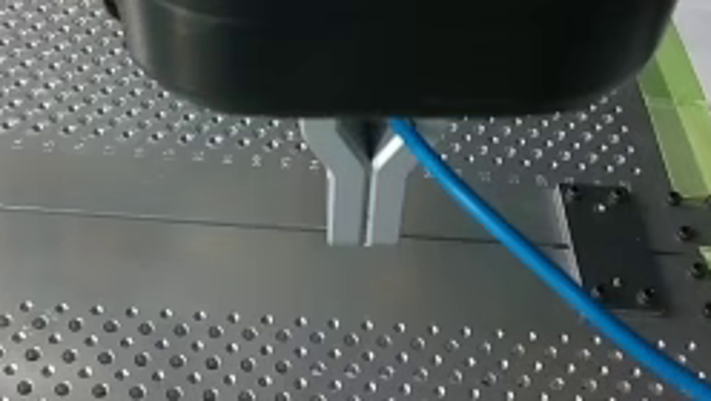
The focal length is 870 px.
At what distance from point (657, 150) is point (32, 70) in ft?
1.499

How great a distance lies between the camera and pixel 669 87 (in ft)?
2.289

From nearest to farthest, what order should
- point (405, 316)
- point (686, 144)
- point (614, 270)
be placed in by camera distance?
point (405, 316) → point (614, 270) → point (686, 144)

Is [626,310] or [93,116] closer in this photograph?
[626,310]

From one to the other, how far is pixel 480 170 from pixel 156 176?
8.82 inches

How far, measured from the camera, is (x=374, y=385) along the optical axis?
1.646 feet

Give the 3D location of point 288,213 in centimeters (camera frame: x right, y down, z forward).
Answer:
(-4.4, 0.8, 56.7)

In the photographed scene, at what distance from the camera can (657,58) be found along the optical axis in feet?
2.353

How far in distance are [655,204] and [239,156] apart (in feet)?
0.950

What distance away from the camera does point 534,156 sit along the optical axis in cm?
63.2

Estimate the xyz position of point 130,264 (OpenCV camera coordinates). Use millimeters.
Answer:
(-137, 39, 525)

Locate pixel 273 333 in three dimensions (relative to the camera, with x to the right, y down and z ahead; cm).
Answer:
(-4.8, 7.8, 51.0)

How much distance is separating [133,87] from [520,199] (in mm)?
284

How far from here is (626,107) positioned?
677 mm

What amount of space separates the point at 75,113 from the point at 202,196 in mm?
113

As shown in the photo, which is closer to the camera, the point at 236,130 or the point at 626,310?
the point at 626,310

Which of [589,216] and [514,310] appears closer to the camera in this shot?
[514,310]

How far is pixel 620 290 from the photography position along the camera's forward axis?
56.4 cm

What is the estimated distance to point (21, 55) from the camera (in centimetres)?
61.8

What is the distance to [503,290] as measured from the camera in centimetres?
55.6

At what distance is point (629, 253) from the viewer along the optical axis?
58.5 cm

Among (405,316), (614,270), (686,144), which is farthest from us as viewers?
(686,144)

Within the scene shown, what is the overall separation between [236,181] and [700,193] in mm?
326
